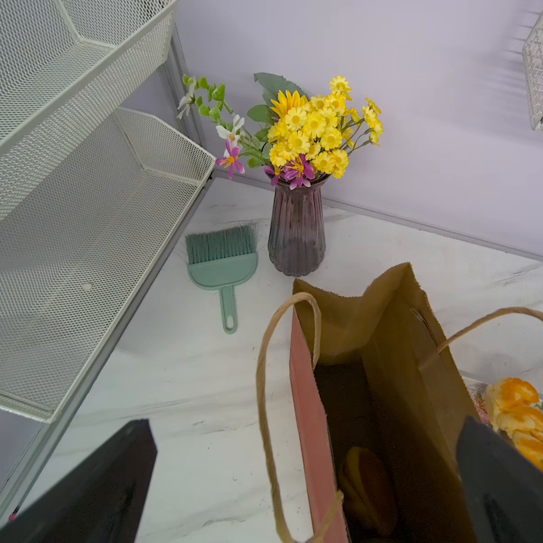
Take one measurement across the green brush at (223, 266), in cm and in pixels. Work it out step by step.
Real size ≈ 18.9 cm
Edge pixels: (220, 231), (229, 333)
Size in the image = √((229 − 220)² + (333 − 231)²) = 102 px
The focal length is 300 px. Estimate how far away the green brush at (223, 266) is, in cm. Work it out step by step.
Depth = focal length × real size ÷ size in the image = 300 × 18.9 ÷ 102 = 55.6 cm
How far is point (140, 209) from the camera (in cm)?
44.5
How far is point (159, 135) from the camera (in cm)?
41.3
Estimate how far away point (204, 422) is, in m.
0.43
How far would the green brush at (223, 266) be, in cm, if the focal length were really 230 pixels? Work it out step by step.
Depth = focal length × real size ÷ size in the image = 230 × 18.9 ÷ 102 = 42.6 cm
